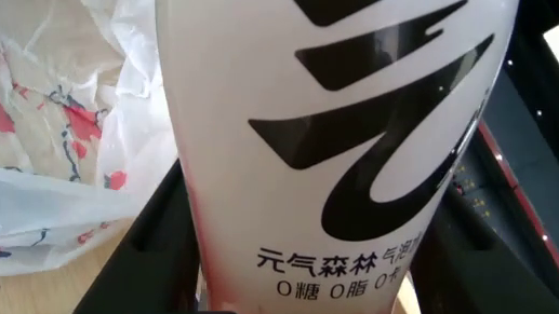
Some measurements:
**Question:** How much more depth does the surface at column 32, row 171 have than the surface at column 387, row 245? No need to be exact.
**Answer:** 167 mm

**Question:** What's farther from the viewpoint: the surface at column 48, row 209 or the surface at column 197, row 208?
**Answer:** the surface at column 48, row 209

**Question:** Camera-to-surface at column 498, row 285 range? No need to be exact.
**Answer:** 72 mm

**Question:** Which is closer to the camera if you compare the surface at column 410, row 139 and the surface at column 71, row 242?
**Answer:** the surface at column 410, row 139

**Question:** So how far is the surface at column 197, row 208 from the surface at column 387, row 245? No need to be exact.
**Answer:** 40 mm

**Question:** What's the straight distance from the surface at column 410, row 139 over to the surface at column 32, row 171? No need to be exact.
**Answer:** 261 mm

**Question:** What's the distance between the surface at column 48, row 209 and the surface at column 71, row 242? No need to be exact.
**Answer:** 27 mm

